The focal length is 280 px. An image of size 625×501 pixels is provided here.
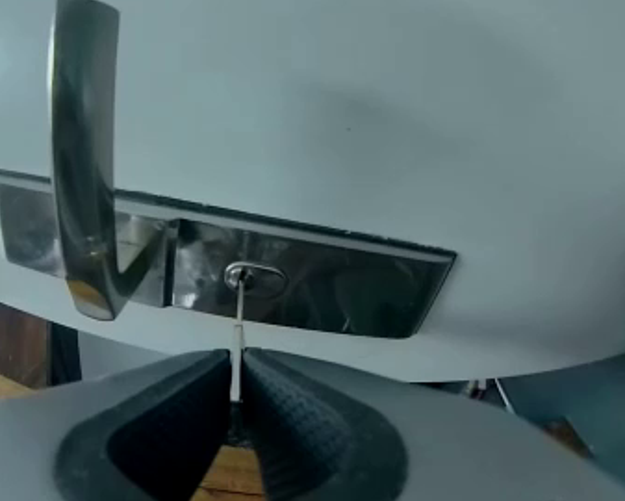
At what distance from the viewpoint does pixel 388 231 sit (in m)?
0.178

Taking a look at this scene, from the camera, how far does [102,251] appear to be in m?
0.088

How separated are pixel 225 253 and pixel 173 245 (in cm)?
3.1

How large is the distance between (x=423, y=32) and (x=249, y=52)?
9.4cm

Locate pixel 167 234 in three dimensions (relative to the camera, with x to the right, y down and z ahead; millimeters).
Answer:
(-81, -8, 143)

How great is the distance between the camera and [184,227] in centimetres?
14.5

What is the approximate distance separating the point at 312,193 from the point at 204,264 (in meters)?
0.076

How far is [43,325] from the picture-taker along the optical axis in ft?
1.786

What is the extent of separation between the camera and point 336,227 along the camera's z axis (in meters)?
0.170

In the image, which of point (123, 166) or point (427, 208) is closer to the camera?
point (123, 166)

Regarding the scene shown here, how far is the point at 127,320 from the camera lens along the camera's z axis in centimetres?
17.8

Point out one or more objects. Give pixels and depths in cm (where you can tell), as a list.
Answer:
- brushed steel lock plate (353, 282): 18.6 cm
- thin silver metal key (238, 346)
- steel lever handle (84, 147): 6.5 cm
- round keyhole cylinder (243, 277): 16.9 cm
- white door (381, 25): 12.1 cm

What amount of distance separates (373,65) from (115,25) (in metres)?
0.121

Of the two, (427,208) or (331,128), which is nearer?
(331,128)

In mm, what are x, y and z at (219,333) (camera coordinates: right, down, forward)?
(-65, 62, 195)

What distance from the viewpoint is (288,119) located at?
0.445 feet

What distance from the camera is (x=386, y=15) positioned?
0.390 ft
